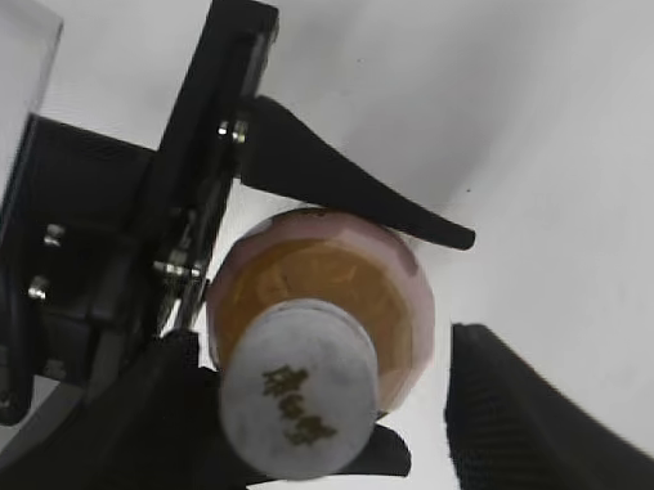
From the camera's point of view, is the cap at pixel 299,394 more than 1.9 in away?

yes

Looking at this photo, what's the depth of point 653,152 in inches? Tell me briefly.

The camera is 12.1 in from point 653,152.

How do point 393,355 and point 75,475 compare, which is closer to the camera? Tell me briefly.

It's point 75,475.

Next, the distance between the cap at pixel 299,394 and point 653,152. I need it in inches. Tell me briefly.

Roughly 10.5 in.

